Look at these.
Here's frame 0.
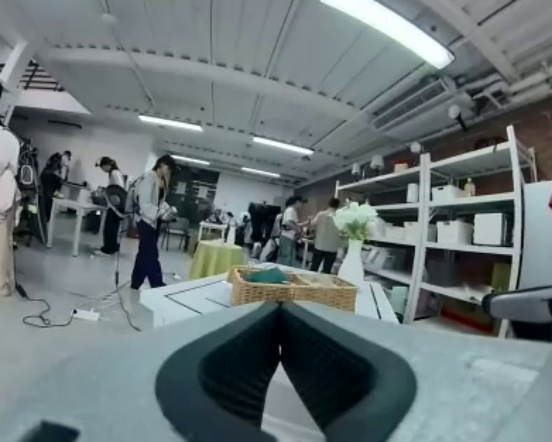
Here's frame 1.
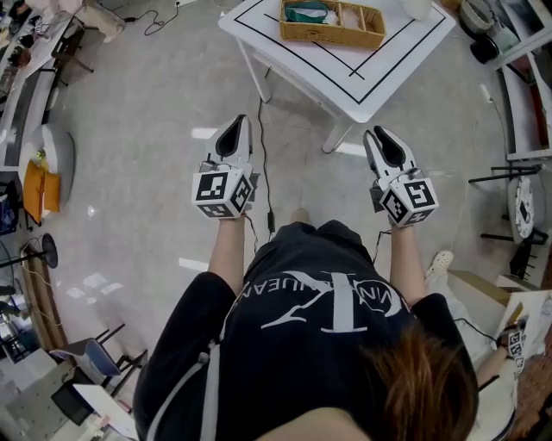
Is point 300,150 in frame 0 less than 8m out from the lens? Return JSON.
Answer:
{"result": true}
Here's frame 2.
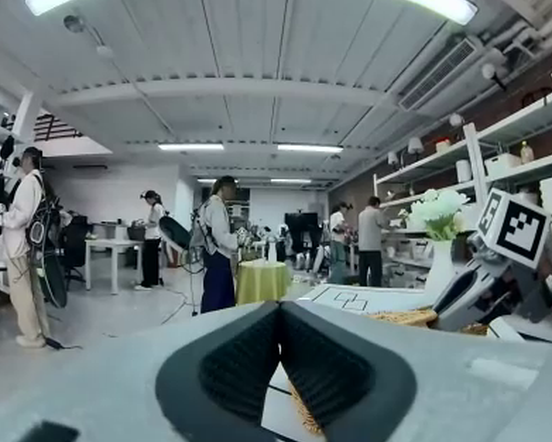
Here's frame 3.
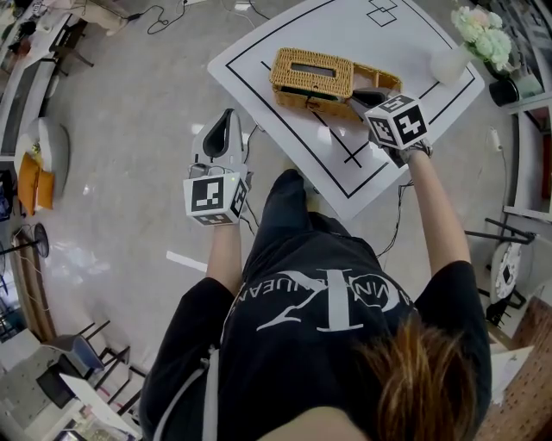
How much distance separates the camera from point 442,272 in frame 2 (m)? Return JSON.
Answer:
{"result_m": 0.51}
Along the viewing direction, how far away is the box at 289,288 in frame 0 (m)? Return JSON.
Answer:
{"result_m": 0.47}
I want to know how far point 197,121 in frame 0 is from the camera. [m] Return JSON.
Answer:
{"result_m": 4.14}
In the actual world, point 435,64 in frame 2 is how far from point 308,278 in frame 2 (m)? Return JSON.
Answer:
{"result_m": 4.03}
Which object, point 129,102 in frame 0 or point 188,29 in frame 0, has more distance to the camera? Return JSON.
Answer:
{"result": "point 129,102 in frame 0"}
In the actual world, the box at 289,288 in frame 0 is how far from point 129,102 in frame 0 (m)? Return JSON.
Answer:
{"result_m": 4.99}
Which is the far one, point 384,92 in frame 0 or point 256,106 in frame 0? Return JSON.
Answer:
{"result": "point 256,106 in frame 0"}
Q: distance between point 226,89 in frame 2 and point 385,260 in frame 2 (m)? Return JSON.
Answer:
{"result_m": 3.48}
